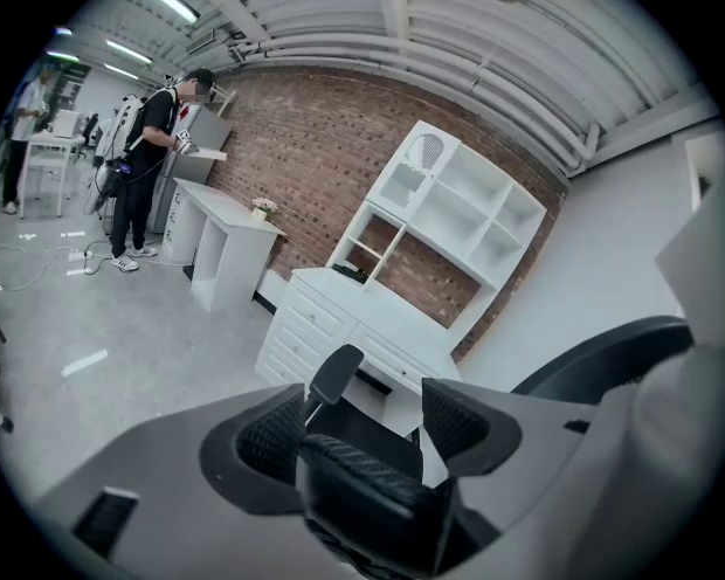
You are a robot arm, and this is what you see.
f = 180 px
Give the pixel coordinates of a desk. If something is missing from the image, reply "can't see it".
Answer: [371, 331]
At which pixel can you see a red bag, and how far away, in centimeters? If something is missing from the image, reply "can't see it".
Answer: can't see it
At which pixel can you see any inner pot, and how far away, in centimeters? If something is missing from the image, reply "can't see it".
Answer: can't see it
